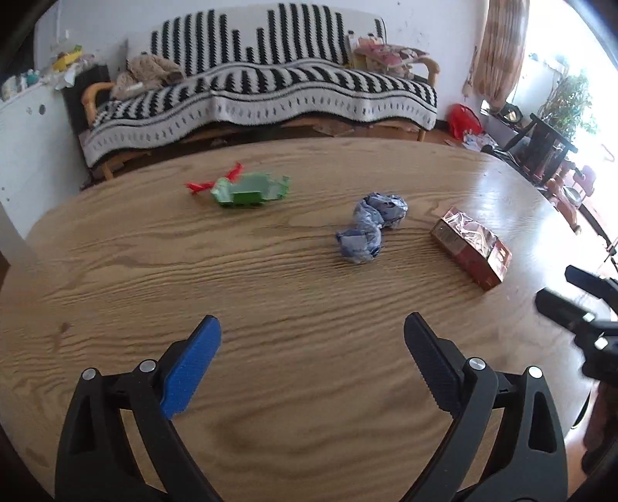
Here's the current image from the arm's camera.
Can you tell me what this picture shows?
A robot gripper's black fingers reach over a wooden table holding a few small wrapped items and a shiny box, with a patterned sofa behind it.
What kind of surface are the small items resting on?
A wooden tabletop
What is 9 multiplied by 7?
It's 63
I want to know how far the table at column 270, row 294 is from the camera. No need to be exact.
0.18 m from the camera.
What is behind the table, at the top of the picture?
It is a sofa covered with a black and white patterned throw.
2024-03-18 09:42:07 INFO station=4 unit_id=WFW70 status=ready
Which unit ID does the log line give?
The unit ID is WFW70.
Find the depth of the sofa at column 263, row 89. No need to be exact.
Estimated at 0.72 m.
